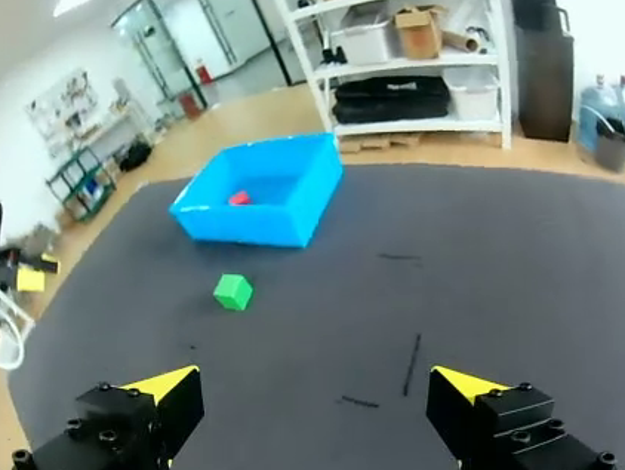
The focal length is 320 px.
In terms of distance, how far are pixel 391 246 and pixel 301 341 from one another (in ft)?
0.487

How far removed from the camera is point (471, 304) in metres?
0.269

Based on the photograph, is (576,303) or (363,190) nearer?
(576,303)

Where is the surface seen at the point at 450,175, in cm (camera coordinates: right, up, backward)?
(19.4, 8.7, -41.0)

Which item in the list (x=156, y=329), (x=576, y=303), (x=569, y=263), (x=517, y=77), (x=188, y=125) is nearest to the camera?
(x=576, y=303)

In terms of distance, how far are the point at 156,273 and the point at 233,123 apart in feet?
9.784

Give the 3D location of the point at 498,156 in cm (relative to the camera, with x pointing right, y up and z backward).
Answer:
(102.6, 46.4, -149.7)

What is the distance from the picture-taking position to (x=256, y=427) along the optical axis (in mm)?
251

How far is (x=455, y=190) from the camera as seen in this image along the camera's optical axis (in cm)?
38.7

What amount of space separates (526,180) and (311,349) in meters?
0.357

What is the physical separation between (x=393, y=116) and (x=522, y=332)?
176.5cm

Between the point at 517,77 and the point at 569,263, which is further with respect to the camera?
the point at 517,77

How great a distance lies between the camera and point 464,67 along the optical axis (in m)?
1.579

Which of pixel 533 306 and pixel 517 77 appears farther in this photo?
pixel 517 77

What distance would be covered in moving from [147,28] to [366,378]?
193.46 inches

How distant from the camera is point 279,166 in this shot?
519 millimetres

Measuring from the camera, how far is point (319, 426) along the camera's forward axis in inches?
9.31

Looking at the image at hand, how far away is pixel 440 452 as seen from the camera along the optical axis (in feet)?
0.611

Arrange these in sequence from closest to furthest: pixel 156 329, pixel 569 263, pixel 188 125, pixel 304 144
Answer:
1. pixel 569 263
2. pixel 156 329
3. pixel 304 144
4. pixel 188 125

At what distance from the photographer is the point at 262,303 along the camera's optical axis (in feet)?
1.178

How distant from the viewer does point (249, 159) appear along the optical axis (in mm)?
532

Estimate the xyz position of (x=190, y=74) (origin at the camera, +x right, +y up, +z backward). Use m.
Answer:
(-1.715, 2.277, -3.765)

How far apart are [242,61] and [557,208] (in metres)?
4.193
